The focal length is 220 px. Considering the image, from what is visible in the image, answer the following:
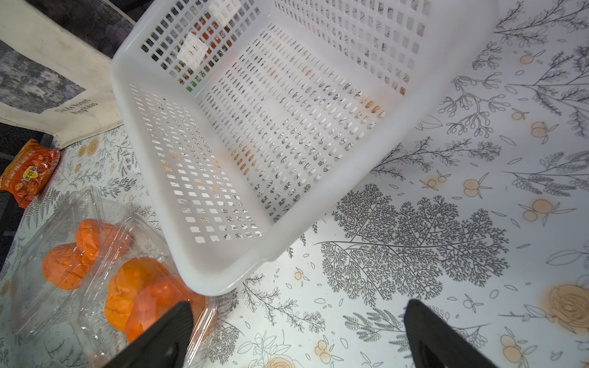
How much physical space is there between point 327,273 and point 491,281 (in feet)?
0.439

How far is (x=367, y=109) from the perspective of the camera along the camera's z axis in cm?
25.0

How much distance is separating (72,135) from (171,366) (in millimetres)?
649

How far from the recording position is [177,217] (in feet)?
0.574

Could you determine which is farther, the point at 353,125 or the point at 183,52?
the point at 183,52

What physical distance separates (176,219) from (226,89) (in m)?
0.249

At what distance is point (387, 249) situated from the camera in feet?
0.673

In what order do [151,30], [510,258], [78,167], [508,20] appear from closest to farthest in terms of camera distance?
[510,258]
[508,20]
[151,30]
[78,167]

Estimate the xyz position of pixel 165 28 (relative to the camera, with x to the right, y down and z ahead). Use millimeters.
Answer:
(-182, -205, 312)

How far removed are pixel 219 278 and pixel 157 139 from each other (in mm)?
173

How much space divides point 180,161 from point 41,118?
460 millimetres

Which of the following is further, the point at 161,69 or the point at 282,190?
the point at 161,69

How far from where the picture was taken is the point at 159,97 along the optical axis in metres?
0.320

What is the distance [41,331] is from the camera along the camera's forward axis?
1.225 ft

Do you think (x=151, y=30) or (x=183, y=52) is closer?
(x=151, y=30)

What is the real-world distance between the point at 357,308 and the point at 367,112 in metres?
0.193

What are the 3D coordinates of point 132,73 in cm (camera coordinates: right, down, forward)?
(-22.2, -14.1, 30.2)

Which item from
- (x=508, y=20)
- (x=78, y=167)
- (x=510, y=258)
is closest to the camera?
(x=510, y=258)

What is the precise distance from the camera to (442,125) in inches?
8.51

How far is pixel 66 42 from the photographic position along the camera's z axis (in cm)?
30.7

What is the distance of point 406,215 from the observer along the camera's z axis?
0.679ft

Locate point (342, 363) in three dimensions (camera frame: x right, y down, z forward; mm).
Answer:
(43, 153, 194)

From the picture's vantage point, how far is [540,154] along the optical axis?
0.181 metres
